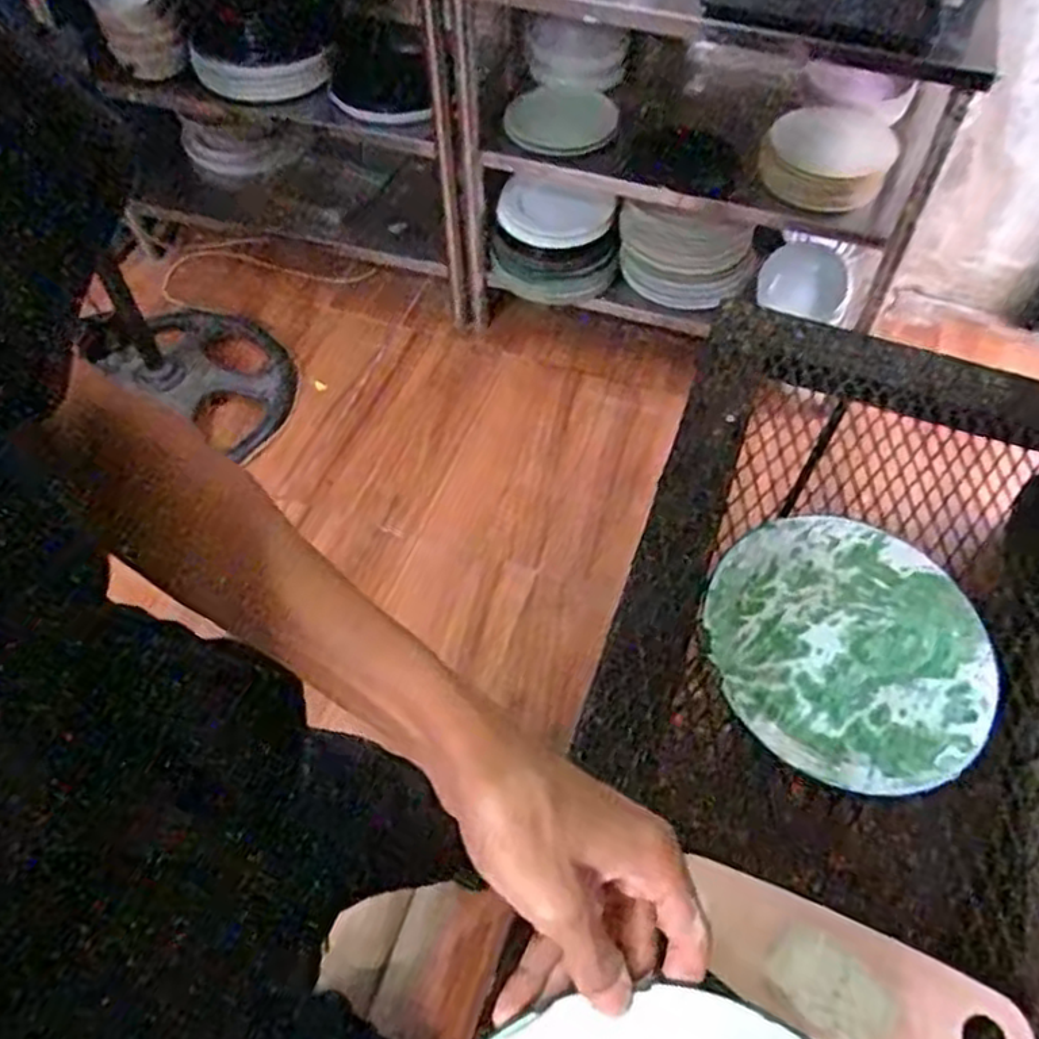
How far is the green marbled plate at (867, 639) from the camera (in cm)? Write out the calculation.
Endpoints: (708, 656), (996, 656)
Actual span ≈ 21.4 cm
Apparent span = 996 − 708 = 288 px
Focal length ≈ 850 px
Distance from the camera = focal length × actual span ÷ apparent span = 850 × 21.4 ÷ 288 = 63.2 cm
